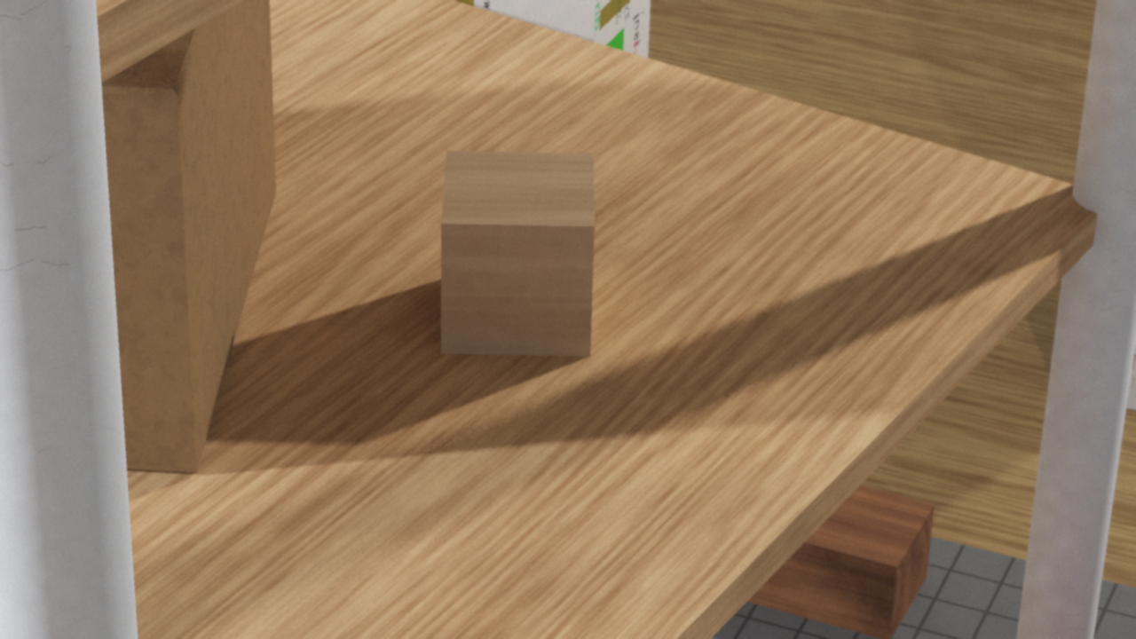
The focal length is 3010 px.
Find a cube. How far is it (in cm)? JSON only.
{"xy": [517, 253], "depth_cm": 58.5}
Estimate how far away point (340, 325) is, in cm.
60.6
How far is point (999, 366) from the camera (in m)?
2.631
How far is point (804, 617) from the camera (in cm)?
82.7
